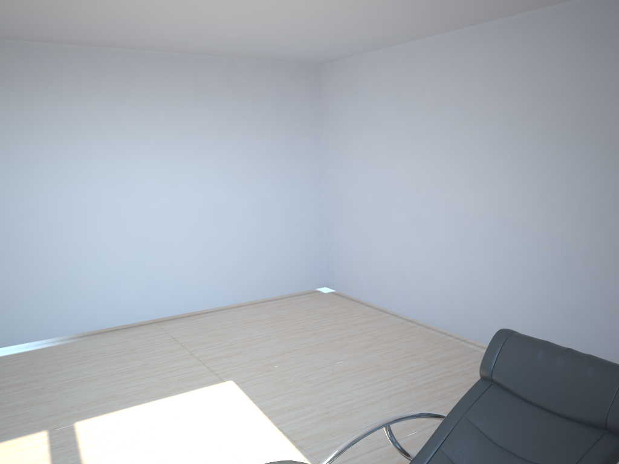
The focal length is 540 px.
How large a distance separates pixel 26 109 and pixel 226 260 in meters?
2.62

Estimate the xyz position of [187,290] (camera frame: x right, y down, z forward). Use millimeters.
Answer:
(-1401, 671, 6166)

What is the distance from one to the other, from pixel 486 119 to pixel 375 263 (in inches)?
86.5

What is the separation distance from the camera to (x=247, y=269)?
21.5 ft

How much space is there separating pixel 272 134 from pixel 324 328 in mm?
2440

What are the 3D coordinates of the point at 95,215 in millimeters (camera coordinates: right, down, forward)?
(-2207, -171, 5522)

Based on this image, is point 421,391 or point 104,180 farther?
point 104,180

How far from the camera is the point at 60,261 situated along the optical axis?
5.40 meters

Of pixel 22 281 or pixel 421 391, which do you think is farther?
pixel 22 281

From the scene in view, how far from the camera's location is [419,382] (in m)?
4.34

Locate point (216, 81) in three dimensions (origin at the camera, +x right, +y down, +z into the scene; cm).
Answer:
(-105, -171, 606)

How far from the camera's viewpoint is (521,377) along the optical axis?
99.2 inches

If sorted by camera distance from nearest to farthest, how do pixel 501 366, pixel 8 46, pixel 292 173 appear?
1. pixel 501 366
2. pixel 8 46
3. pixel 292 173

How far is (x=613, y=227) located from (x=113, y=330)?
4.83 m

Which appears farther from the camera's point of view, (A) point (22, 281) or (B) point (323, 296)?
(B) point (323, 296)

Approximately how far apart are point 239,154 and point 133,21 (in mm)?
2209

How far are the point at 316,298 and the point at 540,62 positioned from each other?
380cm

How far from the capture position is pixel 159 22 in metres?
4.38

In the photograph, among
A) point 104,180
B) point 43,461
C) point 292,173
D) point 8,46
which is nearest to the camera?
point 43,461

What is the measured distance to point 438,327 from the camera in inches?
217

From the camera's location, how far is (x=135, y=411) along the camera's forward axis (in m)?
3.94

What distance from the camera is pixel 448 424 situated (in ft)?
8.25

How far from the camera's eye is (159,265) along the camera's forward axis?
19.5 ft
